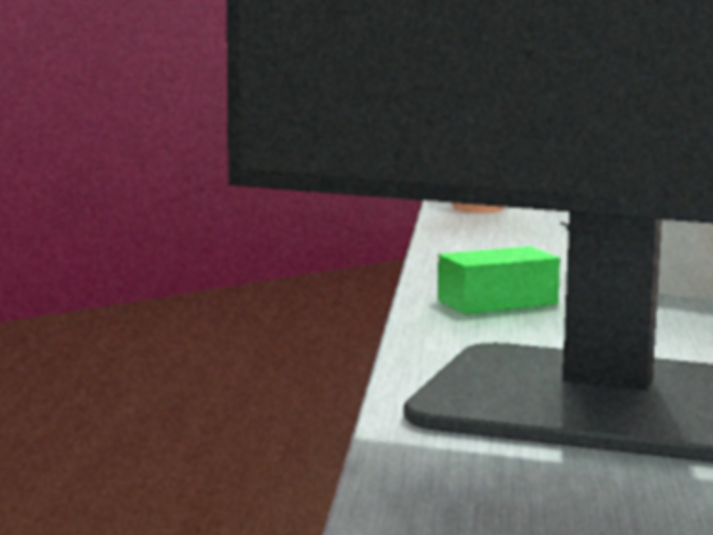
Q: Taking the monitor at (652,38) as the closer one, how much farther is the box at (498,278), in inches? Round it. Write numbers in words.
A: Eleven inches
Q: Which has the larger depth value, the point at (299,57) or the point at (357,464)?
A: The point at (299,57)
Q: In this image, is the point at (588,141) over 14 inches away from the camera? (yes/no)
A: Yes
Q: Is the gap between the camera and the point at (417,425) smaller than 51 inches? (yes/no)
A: Yes
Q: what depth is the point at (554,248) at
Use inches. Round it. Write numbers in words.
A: Fifty-four inches
